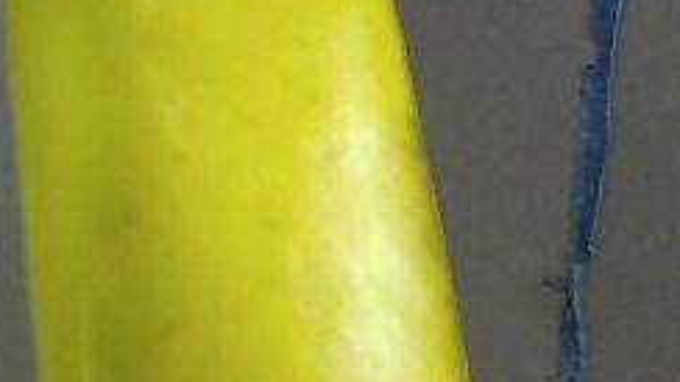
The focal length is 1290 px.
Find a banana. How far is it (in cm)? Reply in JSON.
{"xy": [255, 377], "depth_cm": 10.8}
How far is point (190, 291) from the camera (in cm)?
11.0
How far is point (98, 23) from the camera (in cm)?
11.6
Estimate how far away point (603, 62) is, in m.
0.359
